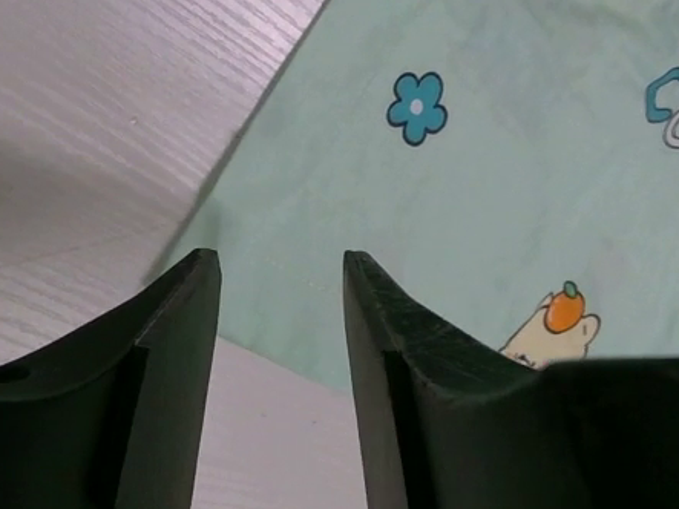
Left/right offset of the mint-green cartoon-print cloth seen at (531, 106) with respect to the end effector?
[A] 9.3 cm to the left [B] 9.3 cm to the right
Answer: B
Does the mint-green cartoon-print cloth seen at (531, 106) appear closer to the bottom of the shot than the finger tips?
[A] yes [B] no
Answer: B
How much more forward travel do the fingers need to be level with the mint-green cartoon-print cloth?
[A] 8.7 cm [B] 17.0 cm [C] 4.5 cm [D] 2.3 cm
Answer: A
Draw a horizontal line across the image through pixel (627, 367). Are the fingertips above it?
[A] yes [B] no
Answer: A
